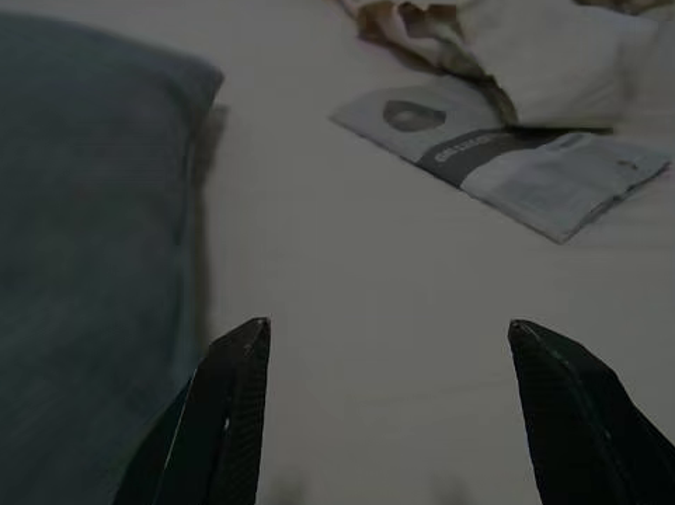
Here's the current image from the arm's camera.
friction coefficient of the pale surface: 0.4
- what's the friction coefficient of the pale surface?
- it's 0.4
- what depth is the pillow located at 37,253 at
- about 19cm
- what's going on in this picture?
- a dim view past two dark gripper fingers of a pale surface with a teal cushiony thing on the left and a greyish packet next to something crumpled at the top right.
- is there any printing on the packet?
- yes, it has some printing on it.
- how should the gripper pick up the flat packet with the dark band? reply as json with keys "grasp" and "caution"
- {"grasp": "pinch it gently by a free edge or corner", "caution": "part of it is under the crumpled thing, so slide it out slowly and don't squeeze hard"}
